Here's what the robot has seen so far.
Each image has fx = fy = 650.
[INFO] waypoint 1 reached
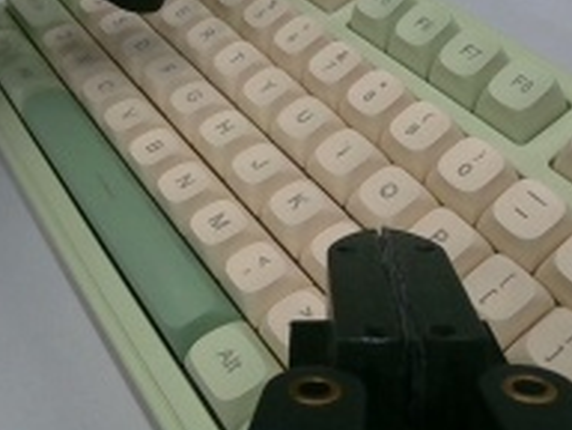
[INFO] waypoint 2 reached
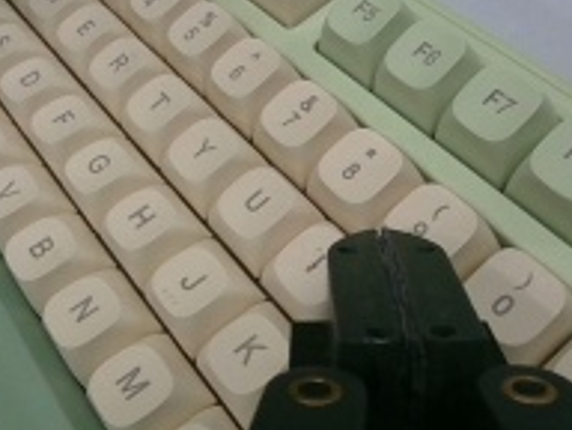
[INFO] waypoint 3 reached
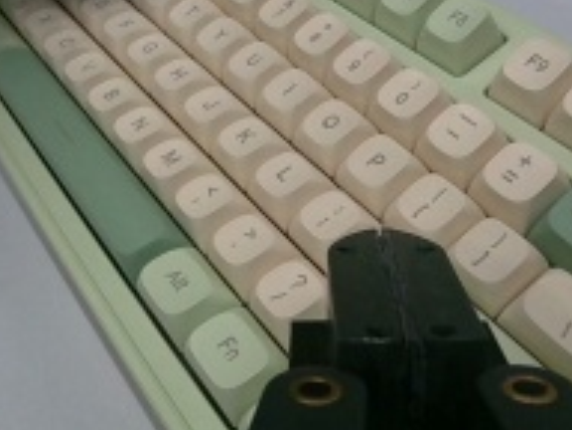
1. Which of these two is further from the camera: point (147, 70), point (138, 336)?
Point (147, 70).
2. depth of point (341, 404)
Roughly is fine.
0.07 m.
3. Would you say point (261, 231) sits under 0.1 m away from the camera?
No.
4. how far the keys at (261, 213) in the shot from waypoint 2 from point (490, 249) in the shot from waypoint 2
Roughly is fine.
0.04 m.
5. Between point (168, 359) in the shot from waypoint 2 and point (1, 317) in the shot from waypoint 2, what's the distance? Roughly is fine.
0.04 m.
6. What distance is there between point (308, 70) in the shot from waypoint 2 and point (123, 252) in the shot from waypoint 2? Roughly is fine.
0.06 m.
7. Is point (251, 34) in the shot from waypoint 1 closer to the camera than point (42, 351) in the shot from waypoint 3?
No.
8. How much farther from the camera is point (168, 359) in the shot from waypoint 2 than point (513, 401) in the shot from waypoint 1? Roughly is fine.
0.05 m.
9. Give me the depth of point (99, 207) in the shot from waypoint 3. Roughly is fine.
0.18 m.
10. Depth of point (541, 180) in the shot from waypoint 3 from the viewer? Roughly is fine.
0.14 m.
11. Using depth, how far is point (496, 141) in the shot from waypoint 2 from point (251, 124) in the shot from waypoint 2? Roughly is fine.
0.05 m.
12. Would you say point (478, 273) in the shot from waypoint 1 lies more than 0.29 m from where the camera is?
No.
